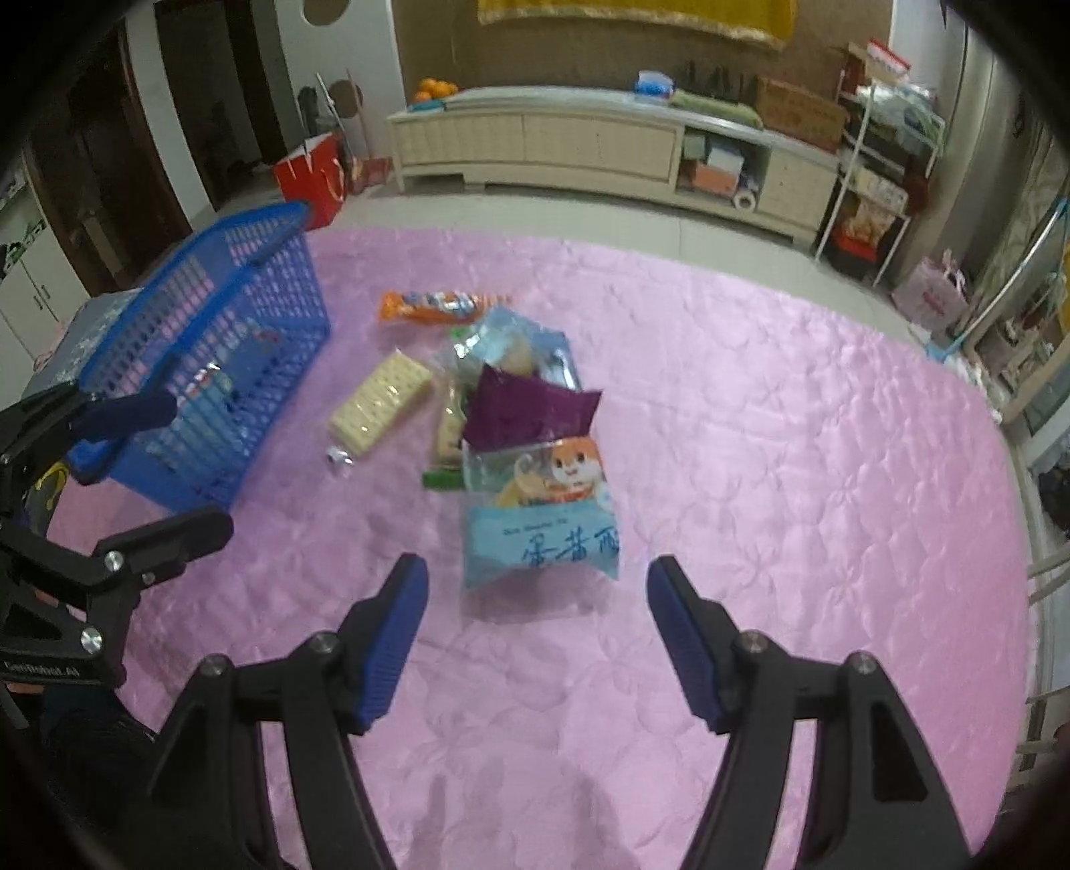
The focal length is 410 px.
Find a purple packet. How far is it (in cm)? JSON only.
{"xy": [510, 409], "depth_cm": 23.6}
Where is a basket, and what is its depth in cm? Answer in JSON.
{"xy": [228, 324], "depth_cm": 19.6}
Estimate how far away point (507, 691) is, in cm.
19.0
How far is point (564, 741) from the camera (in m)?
0.175
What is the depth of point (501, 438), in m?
0.227
